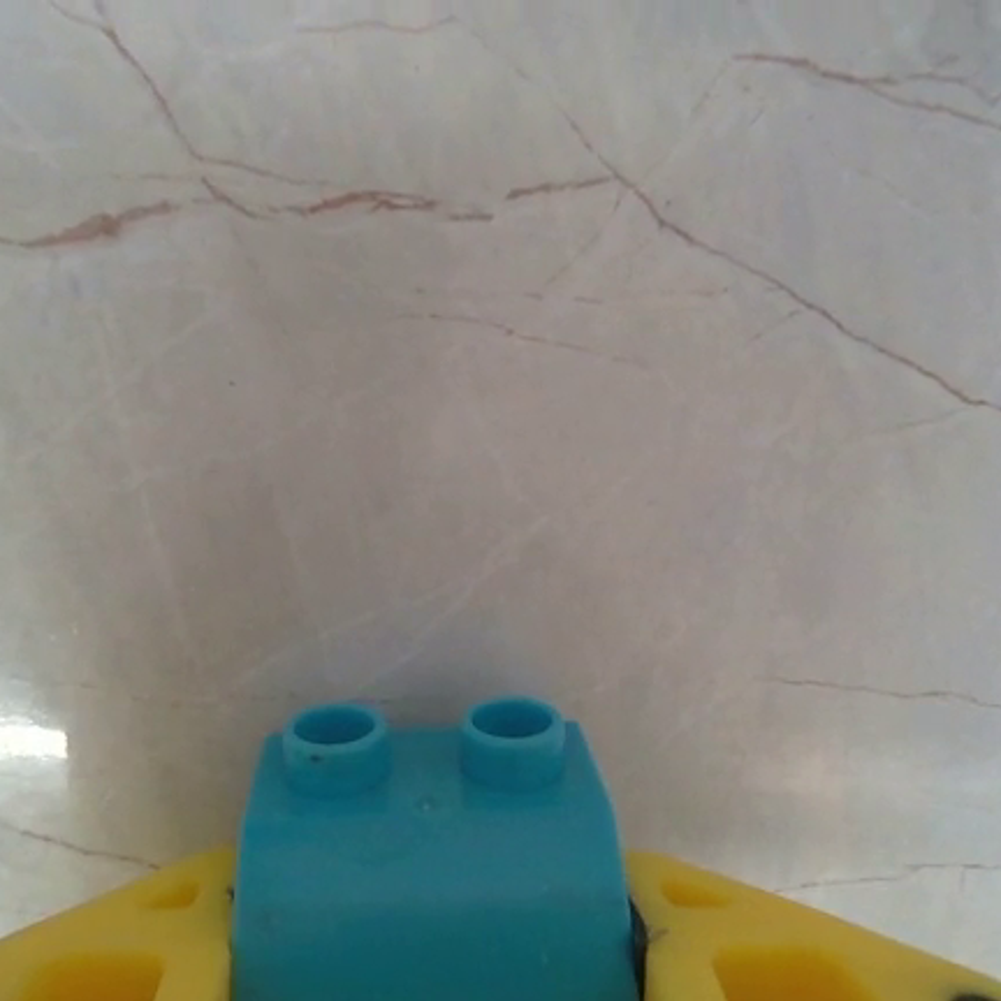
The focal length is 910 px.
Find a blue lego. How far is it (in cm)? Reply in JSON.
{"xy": [434, 925], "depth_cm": 7.0}
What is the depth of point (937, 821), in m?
0.109
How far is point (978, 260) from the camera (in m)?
0.089
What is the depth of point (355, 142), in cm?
7.8
